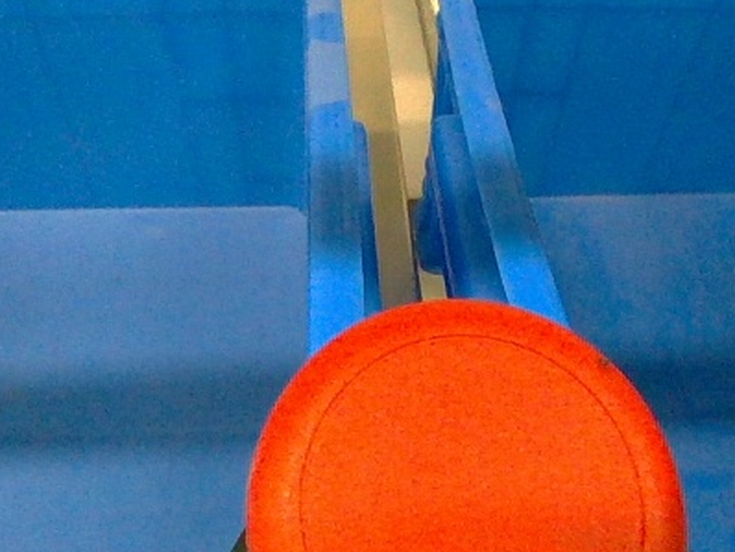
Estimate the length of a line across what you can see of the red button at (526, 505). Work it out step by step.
Real span ≈ 3.7 cm
Opposite edges: (248, 505), (684, 505)
Span in the image = 684 − 248 = 436 px
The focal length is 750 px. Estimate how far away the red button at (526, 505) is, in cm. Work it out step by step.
Distance from the camera = focal length × real span / span in the image = 750 × 3.7 / 436 = 6.4 cm
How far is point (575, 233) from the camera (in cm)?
44.1
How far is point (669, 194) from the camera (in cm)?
46.2
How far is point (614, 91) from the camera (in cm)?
39.6
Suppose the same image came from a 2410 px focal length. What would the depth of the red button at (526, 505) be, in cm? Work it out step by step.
Distance from the camera = focal length × real span / span in the image = 2410 × 3.7 / 436 = 20.5 cm
